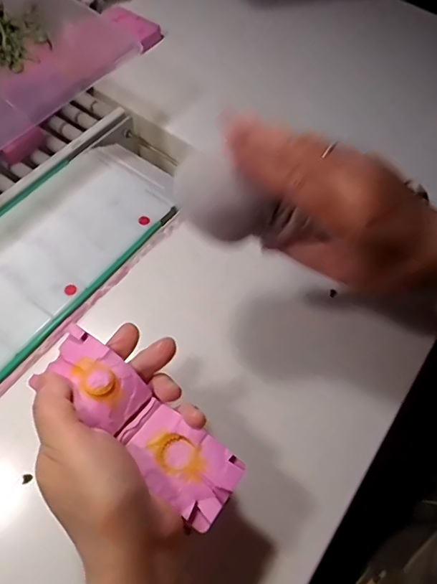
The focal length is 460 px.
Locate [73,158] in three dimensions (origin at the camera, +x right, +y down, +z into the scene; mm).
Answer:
(-146, -134, 467)

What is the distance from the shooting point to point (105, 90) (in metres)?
0.536

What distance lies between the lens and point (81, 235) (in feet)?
1.366

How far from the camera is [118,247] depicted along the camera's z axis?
419 millimetres

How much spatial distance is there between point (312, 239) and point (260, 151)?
0.213 feet

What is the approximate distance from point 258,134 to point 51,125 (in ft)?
1.045

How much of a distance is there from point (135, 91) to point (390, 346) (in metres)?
0.396

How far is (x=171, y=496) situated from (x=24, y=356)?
178mm

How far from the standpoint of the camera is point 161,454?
0.890 feet

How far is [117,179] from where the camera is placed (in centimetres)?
45.0

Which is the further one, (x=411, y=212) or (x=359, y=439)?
(x=359, y=439)

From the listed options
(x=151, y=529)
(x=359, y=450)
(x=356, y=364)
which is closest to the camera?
(x=151, y=529)

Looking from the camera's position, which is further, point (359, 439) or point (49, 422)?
point (359, 439)

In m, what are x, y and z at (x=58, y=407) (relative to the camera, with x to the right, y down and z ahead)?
(-0.087, 0.063, 0.253)

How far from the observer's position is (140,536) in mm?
221

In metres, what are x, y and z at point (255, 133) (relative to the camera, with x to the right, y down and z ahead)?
(0.021, -0.089, 0.260)

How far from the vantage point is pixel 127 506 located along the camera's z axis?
8.82 inches

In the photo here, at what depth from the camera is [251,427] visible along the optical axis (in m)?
0.354

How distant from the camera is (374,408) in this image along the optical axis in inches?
14.61

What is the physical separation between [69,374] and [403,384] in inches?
10.29

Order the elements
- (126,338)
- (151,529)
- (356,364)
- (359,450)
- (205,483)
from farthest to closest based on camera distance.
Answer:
1. (356,364)
2. (359,450)
3. (126,338)
4. (205,483)
5. (151,529)

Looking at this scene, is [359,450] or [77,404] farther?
[359,450]

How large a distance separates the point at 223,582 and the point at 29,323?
9.37 inches
